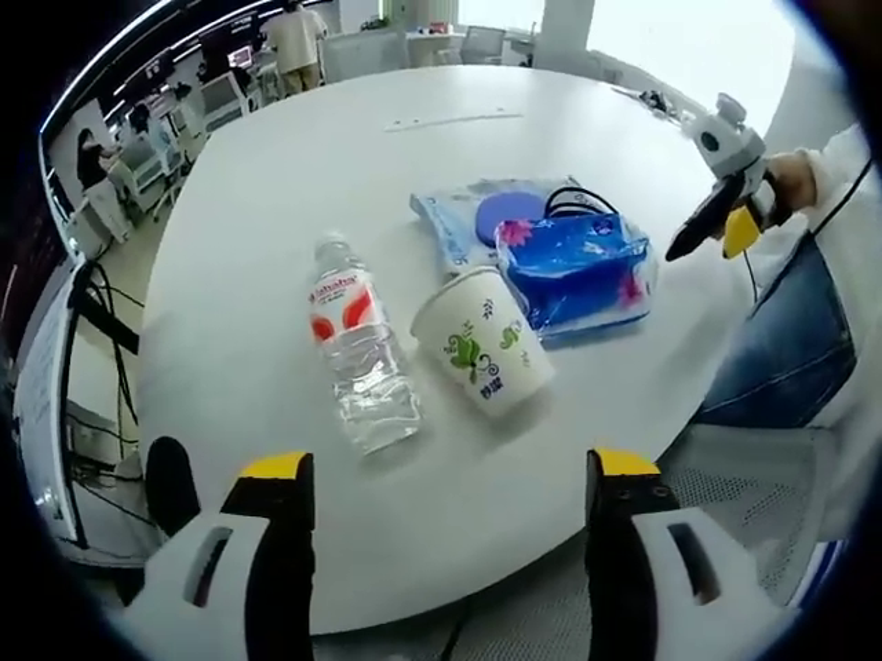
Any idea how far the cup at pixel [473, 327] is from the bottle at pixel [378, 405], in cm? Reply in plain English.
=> They're about 7.6 cm apart.
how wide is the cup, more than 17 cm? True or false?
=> False
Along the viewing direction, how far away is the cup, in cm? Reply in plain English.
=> It's 17.0 cm away.
